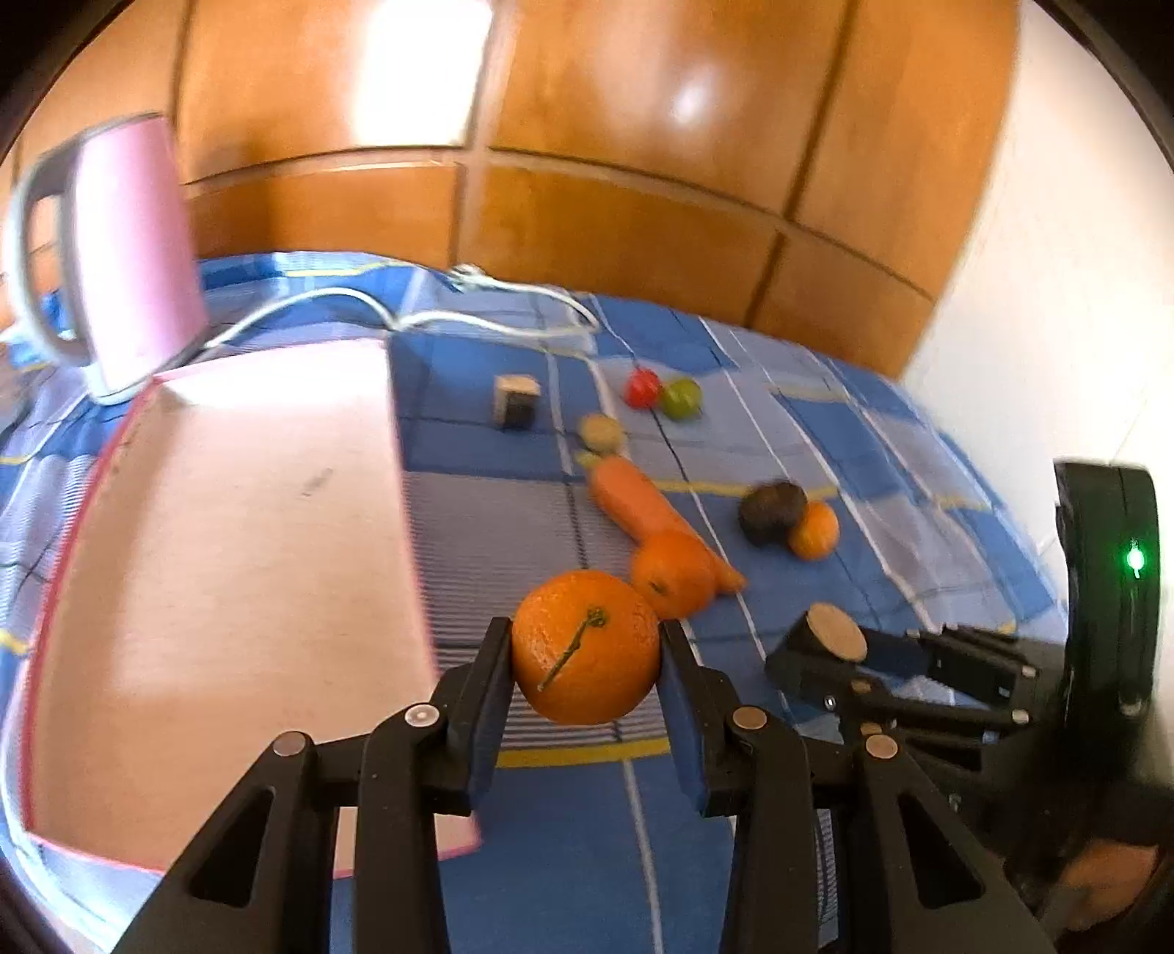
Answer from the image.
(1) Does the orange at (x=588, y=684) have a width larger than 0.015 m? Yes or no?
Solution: yes
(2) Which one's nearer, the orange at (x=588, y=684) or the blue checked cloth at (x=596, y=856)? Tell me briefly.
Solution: That's the orange.
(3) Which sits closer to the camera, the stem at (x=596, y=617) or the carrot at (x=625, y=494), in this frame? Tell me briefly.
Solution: The stem is closest.
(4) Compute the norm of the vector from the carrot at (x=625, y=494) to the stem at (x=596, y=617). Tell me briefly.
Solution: Approximately 0.128 m.
